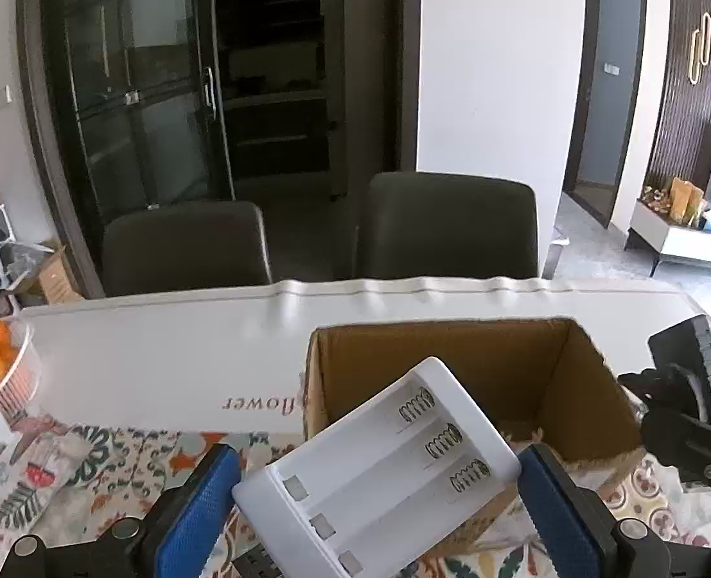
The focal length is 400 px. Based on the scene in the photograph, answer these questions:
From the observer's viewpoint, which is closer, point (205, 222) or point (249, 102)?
point (205, 222)

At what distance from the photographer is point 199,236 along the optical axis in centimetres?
68.6

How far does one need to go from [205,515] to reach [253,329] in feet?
1.62

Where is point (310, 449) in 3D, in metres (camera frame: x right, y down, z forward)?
(-0.014, 0.047, 0.110)

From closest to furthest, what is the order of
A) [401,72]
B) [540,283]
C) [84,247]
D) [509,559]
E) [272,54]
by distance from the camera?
1. [509,559]
2. [540,283]
3. [401,72]
4. [84,247]
5. [272,54]

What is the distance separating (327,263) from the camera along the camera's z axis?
2.12 meters

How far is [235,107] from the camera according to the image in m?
2.94

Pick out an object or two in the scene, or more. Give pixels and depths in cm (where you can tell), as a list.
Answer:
- tabletop (139, 350): 53.6 cm
- black USB plug (257, 565)
- white charger (376, 485): 10.5 cm

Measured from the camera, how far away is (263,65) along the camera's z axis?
9.221 feet

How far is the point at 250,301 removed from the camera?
24.62 inches

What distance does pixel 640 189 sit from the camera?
2.15 metres

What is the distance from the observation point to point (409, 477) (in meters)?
0.10

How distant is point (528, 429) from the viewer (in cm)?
37.8

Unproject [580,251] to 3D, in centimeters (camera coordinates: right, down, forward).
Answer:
(148.8, -29.5, 232.7)

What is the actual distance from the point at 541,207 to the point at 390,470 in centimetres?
160.6

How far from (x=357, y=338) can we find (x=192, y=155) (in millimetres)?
1444

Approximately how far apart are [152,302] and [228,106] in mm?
2829

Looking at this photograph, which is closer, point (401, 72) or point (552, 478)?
point (552, 478)
